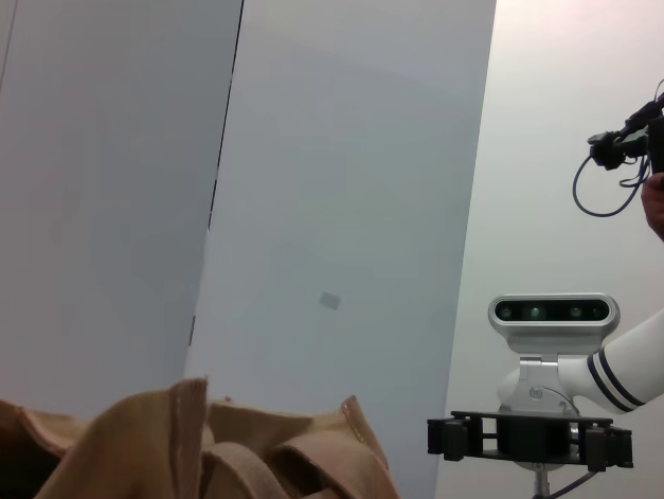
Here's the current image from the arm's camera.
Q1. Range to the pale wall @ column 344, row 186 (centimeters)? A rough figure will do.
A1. Around 102 cm.

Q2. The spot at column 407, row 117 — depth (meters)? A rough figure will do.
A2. Looks like 1.03 m.

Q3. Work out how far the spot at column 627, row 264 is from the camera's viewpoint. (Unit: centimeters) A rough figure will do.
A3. That's 95 cm.

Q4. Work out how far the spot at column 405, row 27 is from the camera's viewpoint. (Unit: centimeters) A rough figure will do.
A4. Depth: 103 cm.

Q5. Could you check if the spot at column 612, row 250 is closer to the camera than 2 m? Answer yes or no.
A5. yes

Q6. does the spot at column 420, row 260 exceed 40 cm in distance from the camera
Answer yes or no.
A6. yes

